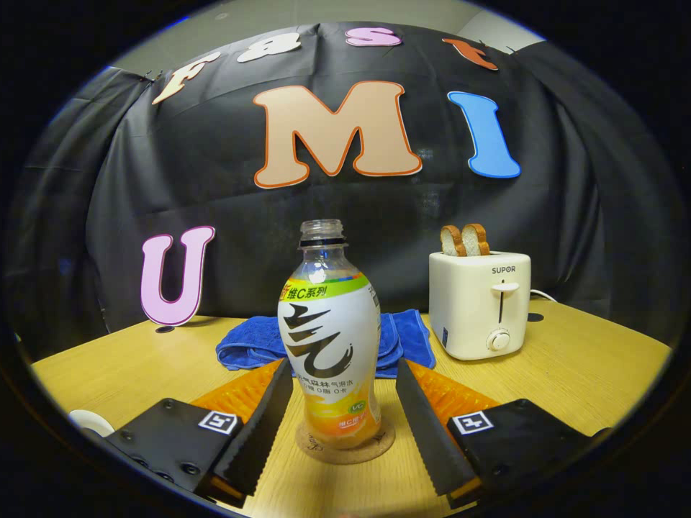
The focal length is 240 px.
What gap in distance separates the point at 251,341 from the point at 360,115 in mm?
587

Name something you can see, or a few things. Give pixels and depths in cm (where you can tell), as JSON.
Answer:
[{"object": "toaster", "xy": [479, 302], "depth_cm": 25.3}, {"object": "round coaster", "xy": [346, 455]}, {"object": "table", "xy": [578, 374]}, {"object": "blue towel", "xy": [406, 338], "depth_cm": 37.1}]

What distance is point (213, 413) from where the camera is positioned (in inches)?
2.45

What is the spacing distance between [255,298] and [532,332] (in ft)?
2.120

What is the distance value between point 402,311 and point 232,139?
67.2 centimetres

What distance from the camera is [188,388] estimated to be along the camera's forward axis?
0.213 meters

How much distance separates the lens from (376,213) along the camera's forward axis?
49.3 cm

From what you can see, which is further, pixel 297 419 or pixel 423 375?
pixel 297 419

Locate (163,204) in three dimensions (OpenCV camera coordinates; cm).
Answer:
(-56.4, -19.5, 52.6)

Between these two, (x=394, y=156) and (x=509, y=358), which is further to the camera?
(x=394, y=156)

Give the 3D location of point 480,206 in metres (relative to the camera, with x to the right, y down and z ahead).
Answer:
(0.317, -0.144, 0.463)

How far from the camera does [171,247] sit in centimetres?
55.3

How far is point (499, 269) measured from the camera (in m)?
0.240

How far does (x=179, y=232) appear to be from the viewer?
1.777 feet

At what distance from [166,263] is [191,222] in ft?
0.623

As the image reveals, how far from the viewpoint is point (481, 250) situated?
1.073 feet

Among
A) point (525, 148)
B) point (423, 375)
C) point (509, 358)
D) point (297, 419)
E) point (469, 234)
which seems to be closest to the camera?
point (423, 375)

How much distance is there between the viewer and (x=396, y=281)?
0.516 meters
